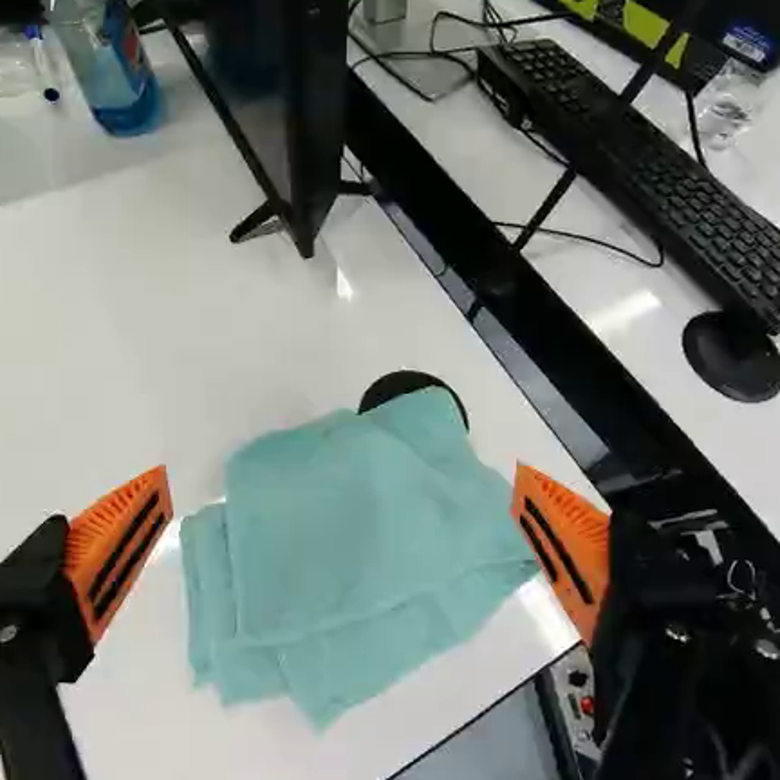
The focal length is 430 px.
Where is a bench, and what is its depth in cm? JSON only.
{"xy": [11, 383], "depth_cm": 35.5}
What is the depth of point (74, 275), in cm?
40.1
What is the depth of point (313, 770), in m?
0.254
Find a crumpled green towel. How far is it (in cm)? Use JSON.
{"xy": [352, 546], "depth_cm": 27.9}
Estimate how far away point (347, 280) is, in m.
0.408
